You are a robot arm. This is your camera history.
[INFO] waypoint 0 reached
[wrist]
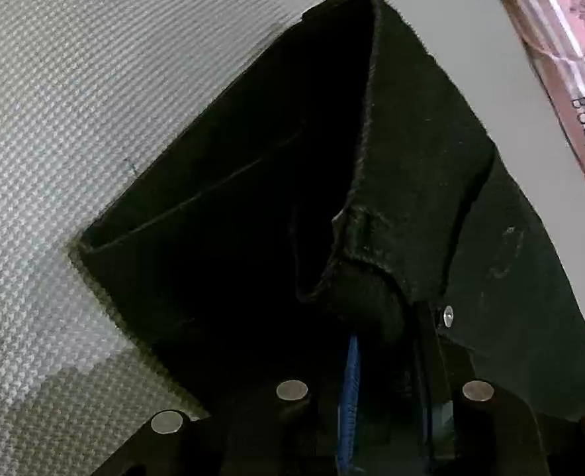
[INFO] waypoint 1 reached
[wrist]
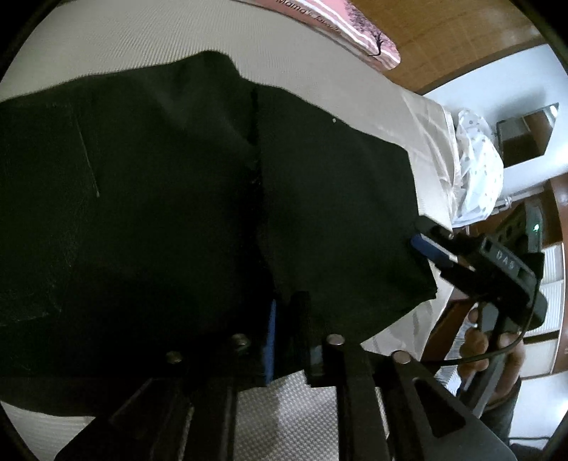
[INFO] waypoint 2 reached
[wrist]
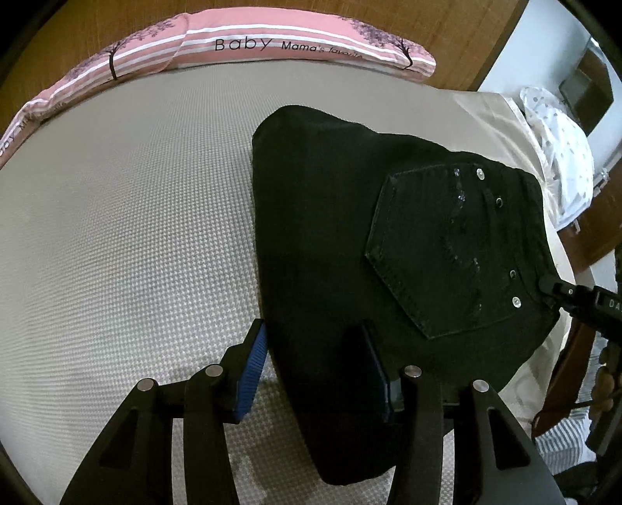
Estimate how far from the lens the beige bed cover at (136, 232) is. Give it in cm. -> 13.8
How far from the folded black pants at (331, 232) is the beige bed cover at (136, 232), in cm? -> 13.8
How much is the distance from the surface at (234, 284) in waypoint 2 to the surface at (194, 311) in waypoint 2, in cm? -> 3.0
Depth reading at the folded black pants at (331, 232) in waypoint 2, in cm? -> 13.8
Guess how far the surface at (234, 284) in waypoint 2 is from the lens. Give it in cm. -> 13.9
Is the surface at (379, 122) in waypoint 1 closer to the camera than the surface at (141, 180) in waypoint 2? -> no
